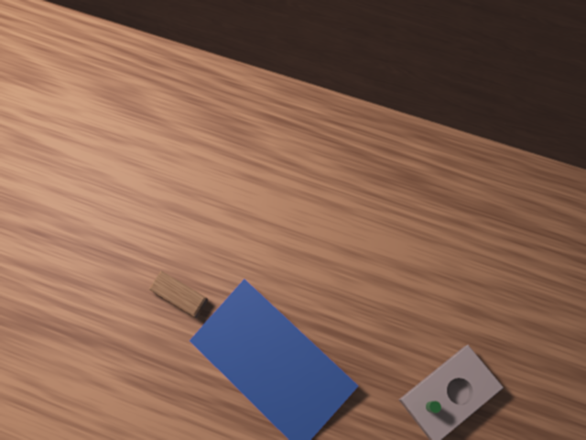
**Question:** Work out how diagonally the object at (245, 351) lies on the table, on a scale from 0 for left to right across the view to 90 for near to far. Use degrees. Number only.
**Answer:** 43

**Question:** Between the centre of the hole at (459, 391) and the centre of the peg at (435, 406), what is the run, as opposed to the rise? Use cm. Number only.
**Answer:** 2.3

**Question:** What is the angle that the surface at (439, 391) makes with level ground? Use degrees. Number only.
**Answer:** 0

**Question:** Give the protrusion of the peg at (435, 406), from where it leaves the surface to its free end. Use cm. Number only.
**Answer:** 1.5

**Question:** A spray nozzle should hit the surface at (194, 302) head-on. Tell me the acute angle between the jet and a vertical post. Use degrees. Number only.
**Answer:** 1

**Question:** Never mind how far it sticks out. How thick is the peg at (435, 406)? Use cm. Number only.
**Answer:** 0.8

